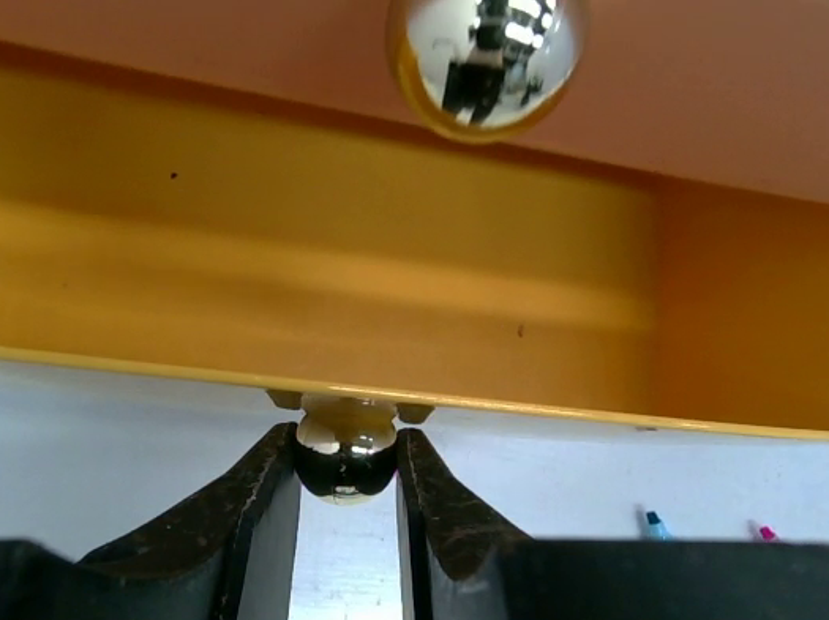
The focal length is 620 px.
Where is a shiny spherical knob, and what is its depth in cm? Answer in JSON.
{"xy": [483, 57], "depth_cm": 6.2}
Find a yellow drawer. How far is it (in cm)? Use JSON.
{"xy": [84, 215], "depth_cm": 16.0}
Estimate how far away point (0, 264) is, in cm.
15.6
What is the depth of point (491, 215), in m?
0.18
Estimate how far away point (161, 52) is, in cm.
9.0
